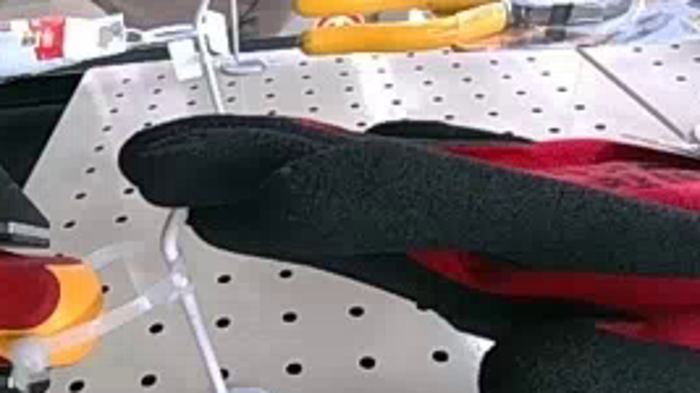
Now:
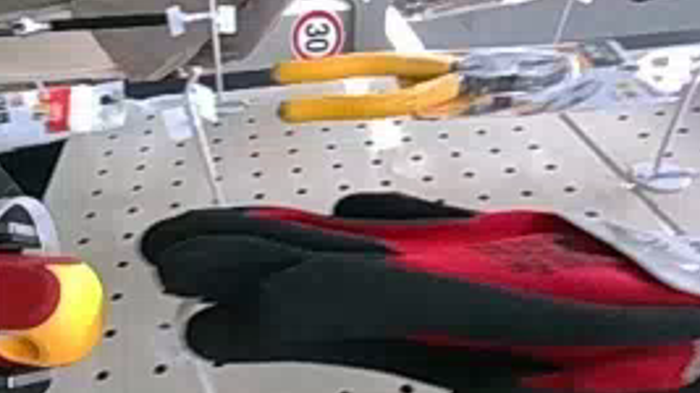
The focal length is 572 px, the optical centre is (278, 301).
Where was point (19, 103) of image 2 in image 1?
[6, 29]
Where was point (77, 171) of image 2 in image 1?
[78, 130]
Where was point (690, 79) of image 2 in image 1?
out of view
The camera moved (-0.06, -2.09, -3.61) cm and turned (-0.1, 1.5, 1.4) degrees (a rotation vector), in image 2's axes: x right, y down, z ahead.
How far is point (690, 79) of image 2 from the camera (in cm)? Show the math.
Same point in image 1: out of view, so can't triangulate
Estimated depth: about 31.7 cm
